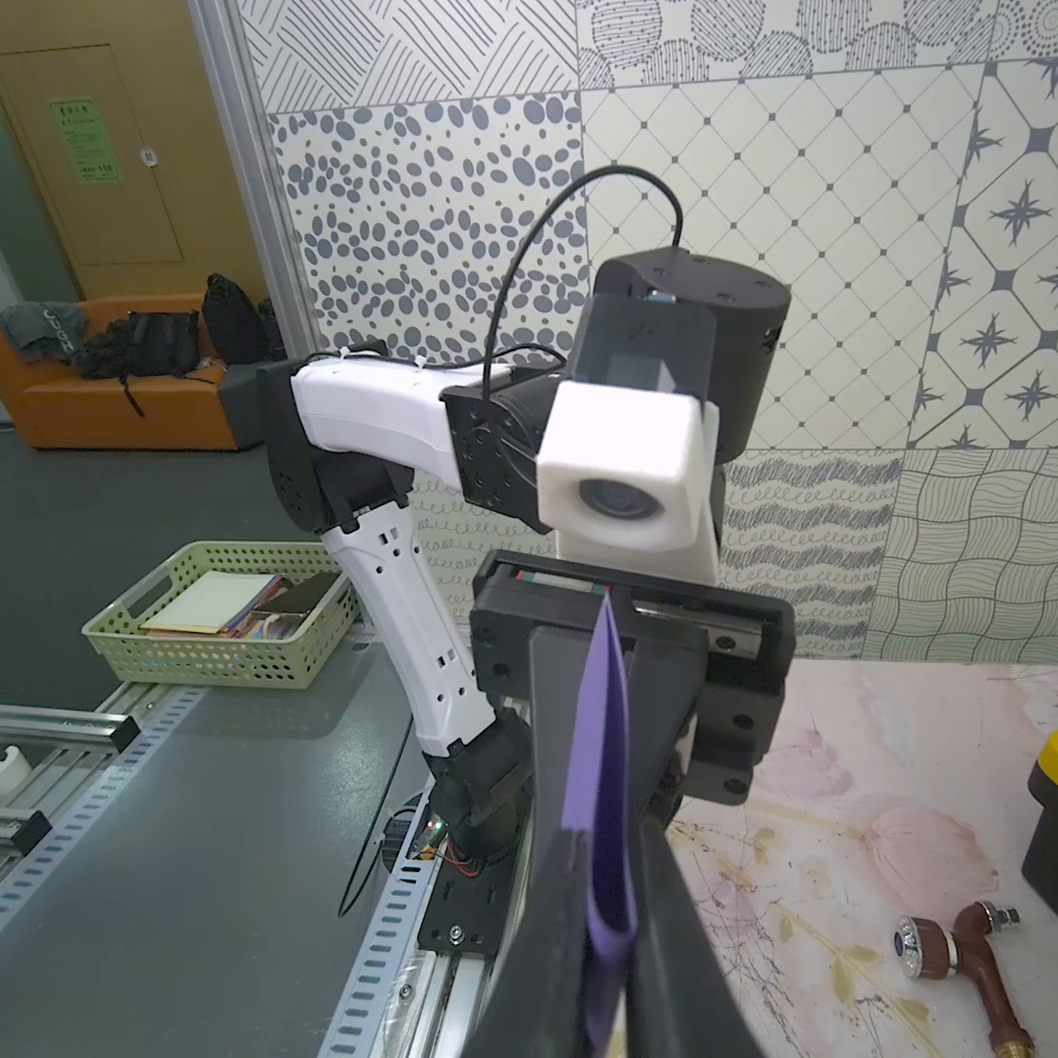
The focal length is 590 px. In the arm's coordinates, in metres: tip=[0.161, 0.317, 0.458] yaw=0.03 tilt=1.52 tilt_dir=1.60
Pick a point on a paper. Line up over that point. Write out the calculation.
Paper: pixel (601, 762)
Where the gripper would land: (604, 854)
Error right in the image ≈ 0.000 m
Error up in the image ≈ 0.007 m
Image right, in the arm's axes = (cos(yaw), sin(yaw)) = (cos(0.03), sin(0.03)) = (1.000, 0.030)
Image up, in the arm's axes = (-sin(yaw), cos(yaw)) = (-0.030, 1.000)
Move = error right * image right + error up * image up = 0.000 * (1.000, 0.030) + 0.007 * (-0.030, 1.000) = (0.000, 0.007) m
New position = tip + move = (0.161, 0.317) + (0.000, 0.007) = (0.161, 0.324) m
Length of the move = sqrt(0.000^2 + 0.007^2) = 0.007 m
Lined up to begin with (within 0.02 m)? 0.007 < 0.02, so yes
